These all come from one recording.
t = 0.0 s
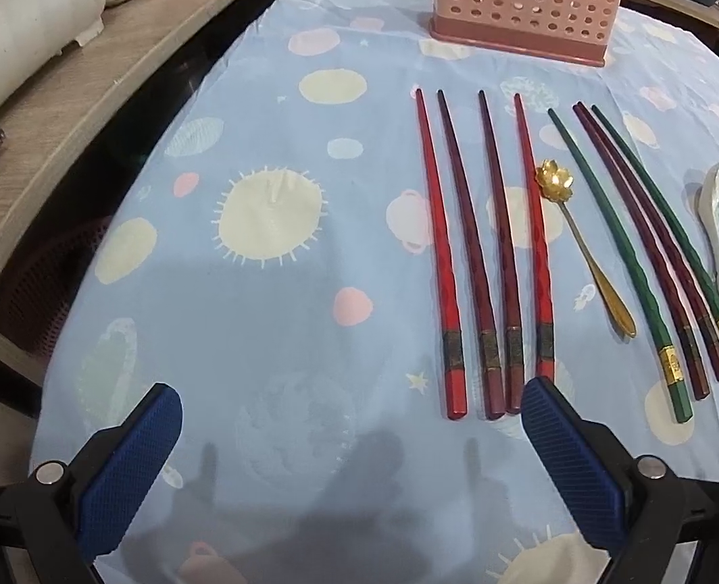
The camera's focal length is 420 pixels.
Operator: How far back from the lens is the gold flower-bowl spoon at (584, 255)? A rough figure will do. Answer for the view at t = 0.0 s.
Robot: Roughly 0.21 metres
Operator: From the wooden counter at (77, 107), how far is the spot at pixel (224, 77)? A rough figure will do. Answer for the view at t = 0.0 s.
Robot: Roughly 0.13 metres
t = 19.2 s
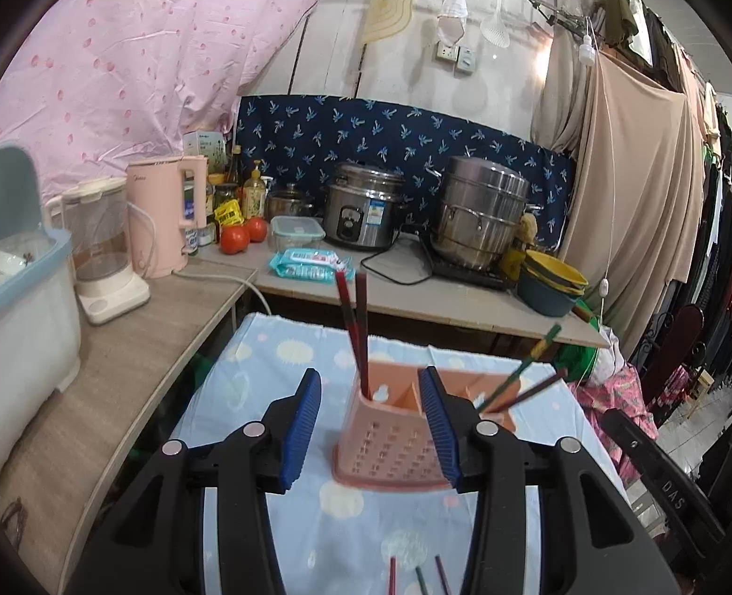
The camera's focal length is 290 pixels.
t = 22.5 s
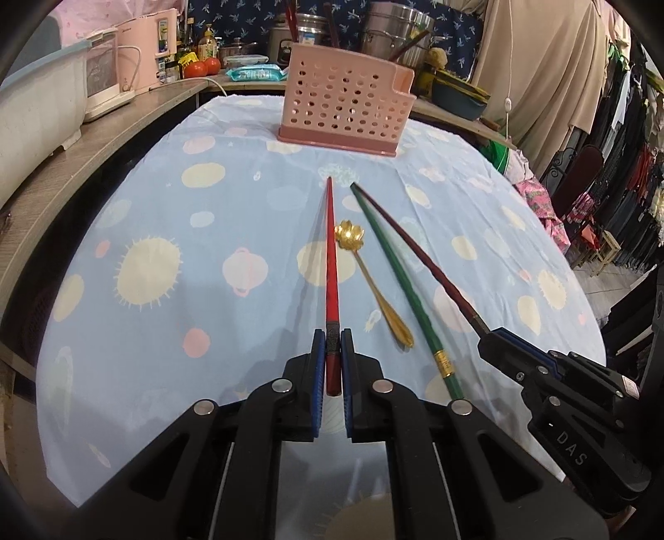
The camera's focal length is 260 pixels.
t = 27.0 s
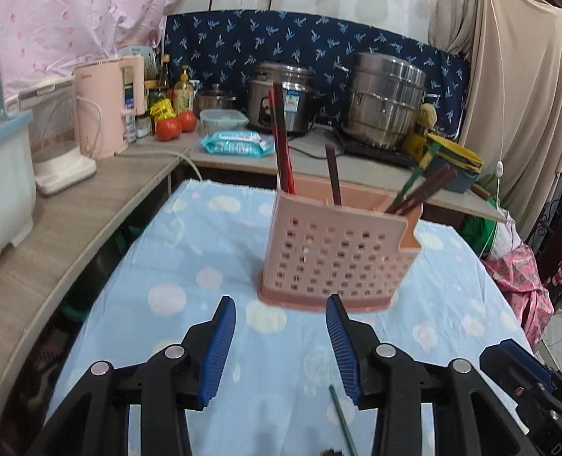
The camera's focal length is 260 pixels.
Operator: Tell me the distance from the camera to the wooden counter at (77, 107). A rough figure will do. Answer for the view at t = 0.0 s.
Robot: Roughly 0.24 metres
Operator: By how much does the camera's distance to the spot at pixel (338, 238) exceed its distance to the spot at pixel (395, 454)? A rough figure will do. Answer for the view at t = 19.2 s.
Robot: Roughly 0.62 metres
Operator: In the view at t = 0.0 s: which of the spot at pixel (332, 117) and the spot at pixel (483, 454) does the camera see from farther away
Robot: The spot at pixel (332, 117)
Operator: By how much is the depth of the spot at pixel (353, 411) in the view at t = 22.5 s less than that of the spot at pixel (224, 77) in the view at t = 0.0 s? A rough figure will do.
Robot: 0.25 metres
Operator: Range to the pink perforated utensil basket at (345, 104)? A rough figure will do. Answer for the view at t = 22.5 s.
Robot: Roughly 0.29 metres
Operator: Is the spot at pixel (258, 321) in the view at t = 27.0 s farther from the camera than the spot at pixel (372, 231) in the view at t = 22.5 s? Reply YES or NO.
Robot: YES
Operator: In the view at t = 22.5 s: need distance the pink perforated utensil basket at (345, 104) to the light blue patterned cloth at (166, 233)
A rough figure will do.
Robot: Roughly 0.27 metres
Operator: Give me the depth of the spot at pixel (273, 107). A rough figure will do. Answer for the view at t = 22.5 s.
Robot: Roughly 0.42 metres
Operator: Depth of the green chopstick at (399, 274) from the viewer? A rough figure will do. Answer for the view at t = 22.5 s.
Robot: Roughly 0.21 metres
